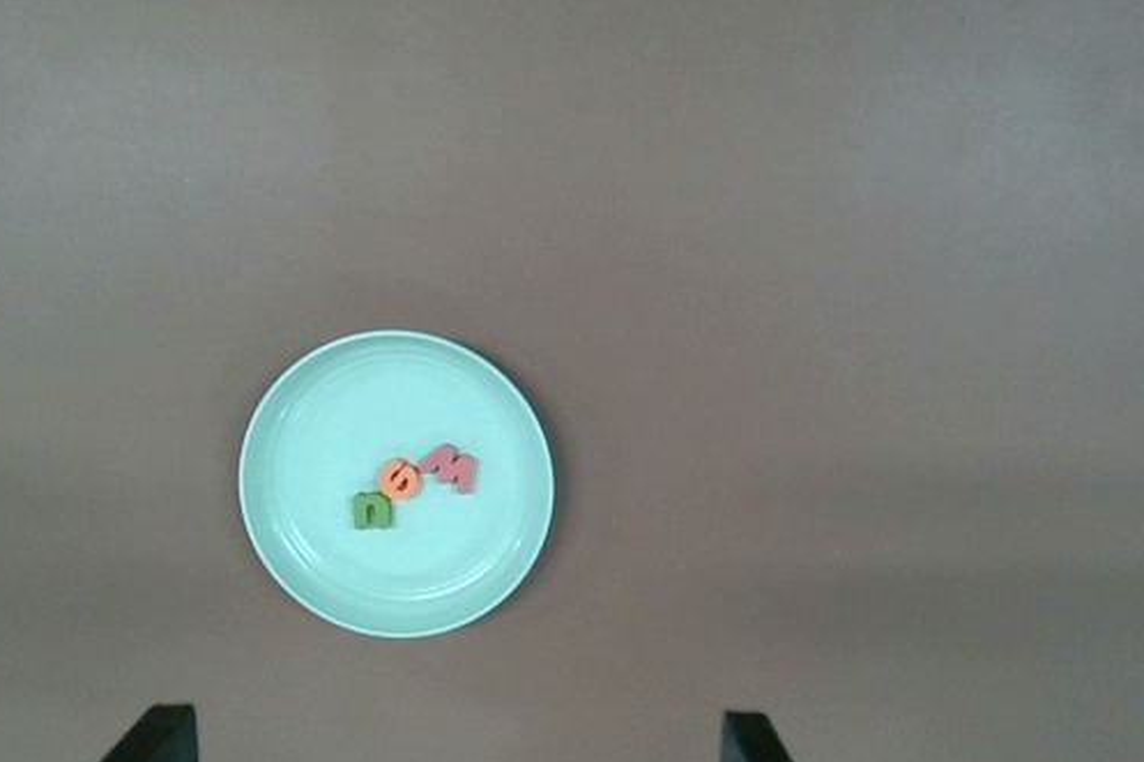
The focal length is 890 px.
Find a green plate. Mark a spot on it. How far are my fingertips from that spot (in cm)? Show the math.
Where the fingertips would meet: pixel (467, 730), depth ≈ 16.4 cm
Green plate: pixel (302, 565), depth ≈ 58.7 cm
Forward = object depth - fingertip depth = 58.7 - 16.4 = 42.3 cm
Right of the fingertips ≈ -13.6 cm
Down from the fingertips ≈ 4.5 cm
Distance = √(forward² + right² + down²) = √(42.3² + (-13.6)² + 4.5²) = 44.7 cm
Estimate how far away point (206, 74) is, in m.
0.548
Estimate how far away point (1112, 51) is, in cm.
52.8
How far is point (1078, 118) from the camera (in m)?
0.536
